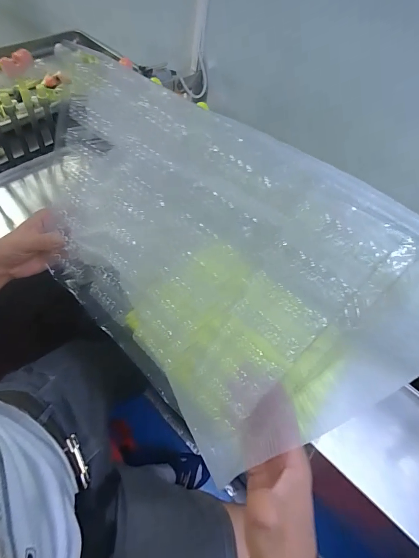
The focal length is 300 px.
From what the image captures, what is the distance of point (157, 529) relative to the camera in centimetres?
57.3

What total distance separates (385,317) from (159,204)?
20.2 centimetres

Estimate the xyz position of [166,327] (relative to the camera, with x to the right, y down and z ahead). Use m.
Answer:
(-0.045, 0.044, 0.332)

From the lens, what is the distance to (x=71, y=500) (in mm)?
465

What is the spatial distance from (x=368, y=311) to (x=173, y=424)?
3.858 feet

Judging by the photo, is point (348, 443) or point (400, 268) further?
point (348, 443)

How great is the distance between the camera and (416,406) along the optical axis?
0.554 metres

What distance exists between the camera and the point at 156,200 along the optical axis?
0.266 metres

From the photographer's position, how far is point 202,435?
1.168ft

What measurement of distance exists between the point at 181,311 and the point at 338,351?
0.471ft

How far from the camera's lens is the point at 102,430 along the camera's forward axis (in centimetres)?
59.9

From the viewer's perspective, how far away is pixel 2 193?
2.220ft

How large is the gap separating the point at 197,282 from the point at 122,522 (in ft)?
1.623

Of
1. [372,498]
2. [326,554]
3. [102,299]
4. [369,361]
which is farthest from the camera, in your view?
[326,554]

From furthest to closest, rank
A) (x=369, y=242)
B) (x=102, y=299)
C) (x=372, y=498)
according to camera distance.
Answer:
(x=372, y=498), (x=102, y=299), (x=369, y=242)

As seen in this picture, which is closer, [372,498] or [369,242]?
[369,242]

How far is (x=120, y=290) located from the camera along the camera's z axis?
0.358m

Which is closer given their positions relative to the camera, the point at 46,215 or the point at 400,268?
the point at 400,268

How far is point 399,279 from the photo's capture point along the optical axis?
0.224m

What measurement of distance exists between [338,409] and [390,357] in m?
0.064

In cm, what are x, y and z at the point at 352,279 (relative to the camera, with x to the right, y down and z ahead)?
(10.5, -0.4, 22.9)

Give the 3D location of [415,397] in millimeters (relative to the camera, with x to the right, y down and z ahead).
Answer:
(345, 184, 560)
